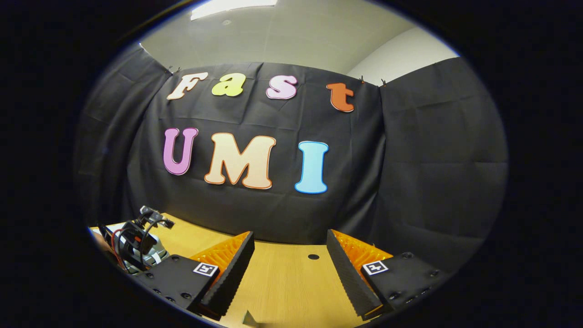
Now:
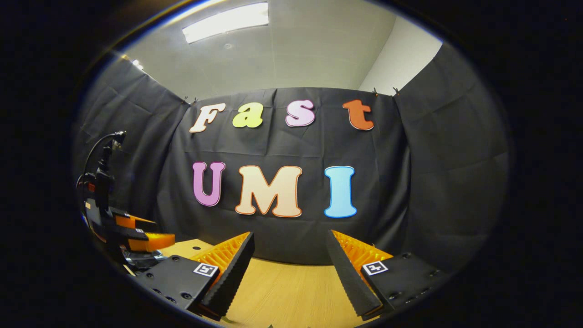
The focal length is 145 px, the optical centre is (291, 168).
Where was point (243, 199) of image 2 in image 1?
[213, 167]
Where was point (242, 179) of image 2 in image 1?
[214, 146]
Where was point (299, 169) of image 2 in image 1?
[272, 140]
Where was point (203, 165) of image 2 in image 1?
[175, 131]
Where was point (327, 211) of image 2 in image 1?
[297, 185]
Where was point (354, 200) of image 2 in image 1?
[325, 177]
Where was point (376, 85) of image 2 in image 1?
[364, 74]
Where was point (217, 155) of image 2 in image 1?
[191, 121]
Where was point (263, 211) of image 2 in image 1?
[233, 181]
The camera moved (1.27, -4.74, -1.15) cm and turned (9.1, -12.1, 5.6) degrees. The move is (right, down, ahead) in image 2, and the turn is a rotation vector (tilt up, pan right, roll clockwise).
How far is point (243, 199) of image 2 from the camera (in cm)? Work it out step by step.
In image 1: (213, 167)
Lens distortion: too large to triangulate
Depth by eye: about 75.3 cm
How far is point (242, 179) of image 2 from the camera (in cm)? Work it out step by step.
In image 1: (214, 146)
Lens distortion: too large to triangulate
Depth by eye: about 78.3 cm
